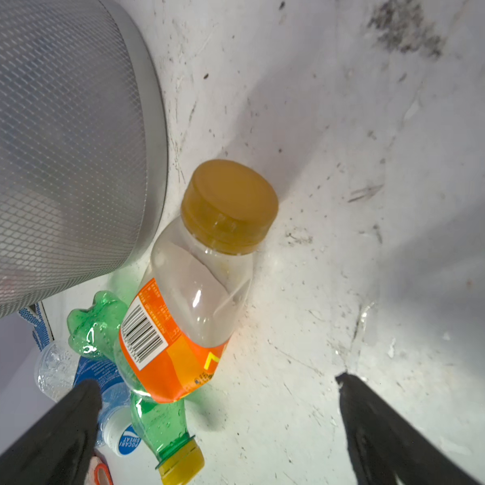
how far r the fingers from the yellow cap at pixel (224, 213)
(1) 5.9cm (2) 12.0cm
Answer: (1)
left shift needed to align gripper with the blue label at pixel (127, 447)?
(1) Yes (2) No
Answer: (1)
In the wrist image, what vertical offset does the blue label at pixel (127, 447) have from the end effector's pointing axis?
(1) down by 17.7cm (2) up by 17.7cm
Answer: (1)
If the hand keeps moving straight where it points, how far until the fingertips are level with the blue label at pixel (127, 447)?
(1) 7.4cm (2) 1.8cm (3) 15.0cm (4) 3.7cm
Answer: (1)
